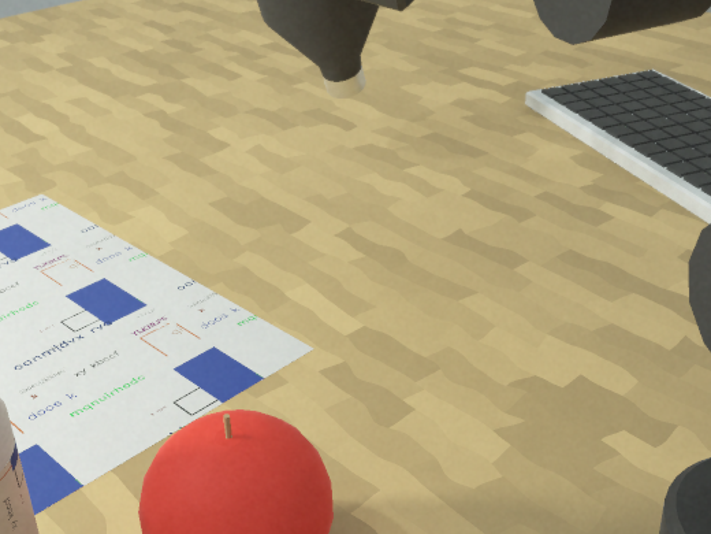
The distance between the lens and the surface at (260,348) is 54.9cm.
Looking through the camera, the surface at (373,366) is about 53.3cm away.
The surface at (171,6) and the surface at (373,366) are 77.0cm apart.
